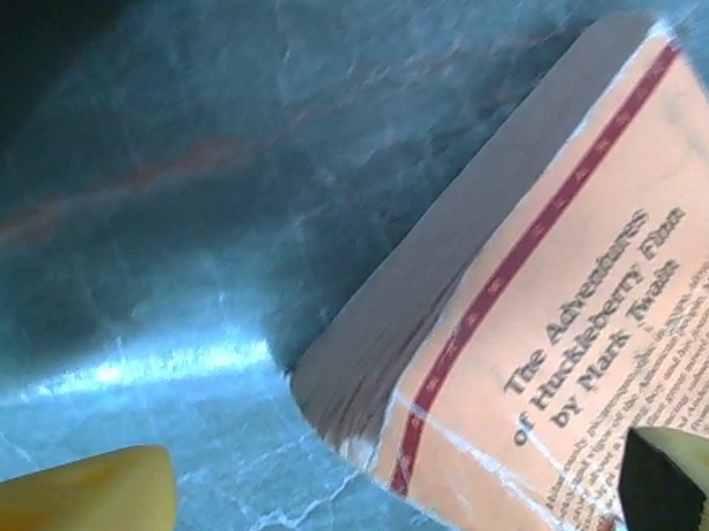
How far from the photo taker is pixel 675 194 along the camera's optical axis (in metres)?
0.13

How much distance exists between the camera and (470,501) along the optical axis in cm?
12.1

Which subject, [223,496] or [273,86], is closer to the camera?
[273,86]

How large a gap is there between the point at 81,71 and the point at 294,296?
58 millimetres

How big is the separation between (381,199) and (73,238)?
59 mm

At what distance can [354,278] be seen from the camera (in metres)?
0.14

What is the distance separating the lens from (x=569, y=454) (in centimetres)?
13.5

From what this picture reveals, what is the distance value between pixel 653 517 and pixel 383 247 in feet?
0.24

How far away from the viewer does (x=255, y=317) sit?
131 mm

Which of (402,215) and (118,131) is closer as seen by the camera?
(118,131)

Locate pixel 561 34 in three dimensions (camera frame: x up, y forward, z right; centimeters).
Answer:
(5.1, 13.5, 4.6)

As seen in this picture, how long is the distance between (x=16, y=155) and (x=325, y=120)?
0.177 ft

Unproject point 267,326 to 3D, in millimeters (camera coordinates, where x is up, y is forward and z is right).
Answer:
(-12, 133, -18)

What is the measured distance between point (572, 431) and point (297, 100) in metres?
0.09

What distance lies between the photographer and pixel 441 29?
125 mm

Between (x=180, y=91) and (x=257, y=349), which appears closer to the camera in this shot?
(x=180, y=91)

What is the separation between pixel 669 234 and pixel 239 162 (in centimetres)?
9.1

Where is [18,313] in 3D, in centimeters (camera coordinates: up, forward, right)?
(-0.8, 11.6, -5.9)

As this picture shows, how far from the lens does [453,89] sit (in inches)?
5.12

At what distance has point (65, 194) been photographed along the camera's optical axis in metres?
0.11

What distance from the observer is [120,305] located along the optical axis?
0.12 metres
